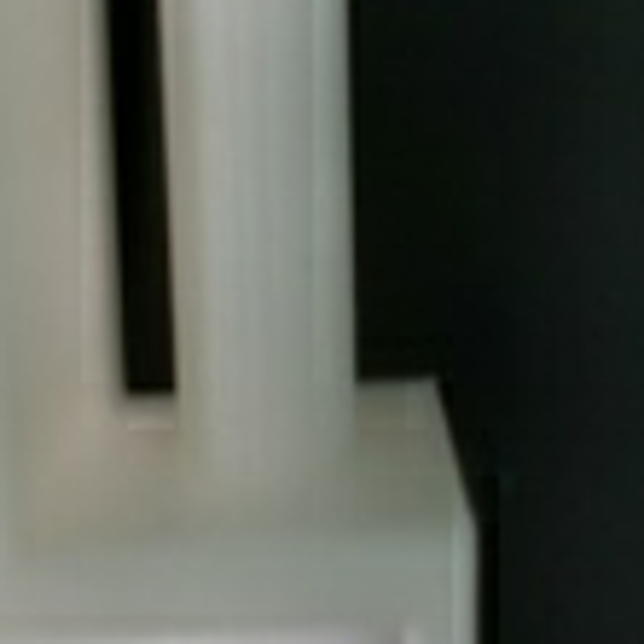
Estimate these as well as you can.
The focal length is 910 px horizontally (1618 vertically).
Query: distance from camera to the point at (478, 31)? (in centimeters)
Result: 9.1 centimeters
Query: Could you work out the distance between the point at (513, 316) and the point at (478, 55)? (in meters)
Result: 0.015 meters
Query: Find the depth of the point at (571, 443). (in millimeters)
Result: 94 millimeters
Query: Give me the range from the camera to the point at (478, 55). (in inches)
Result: 3.6 inches
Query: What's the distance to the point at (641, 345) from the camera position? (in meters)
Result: 0.092 meters
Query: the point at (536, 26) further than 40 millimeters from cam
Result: Yes
